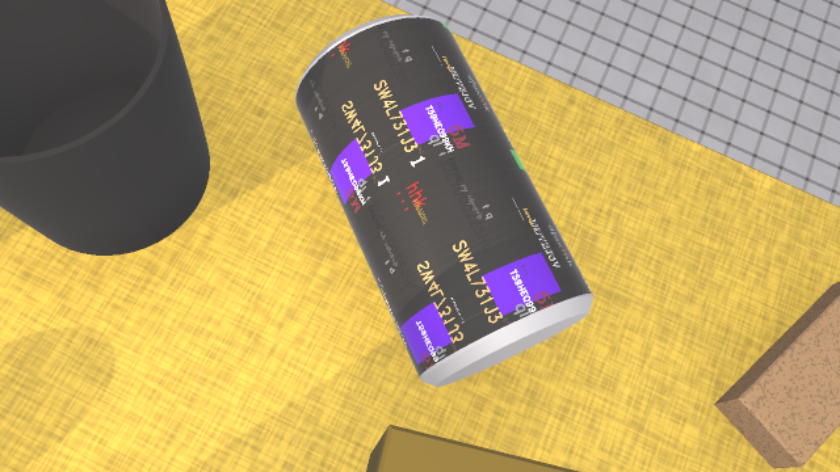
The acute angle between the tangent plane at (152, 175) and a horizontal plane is 87 degrees.
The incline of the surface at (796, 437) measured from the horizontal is 0 degrees.
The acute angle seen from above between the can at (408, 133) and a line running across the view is 65 degrees.
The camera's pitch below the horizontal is 70 degrees.
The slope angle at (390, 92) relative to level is 13 degrees.
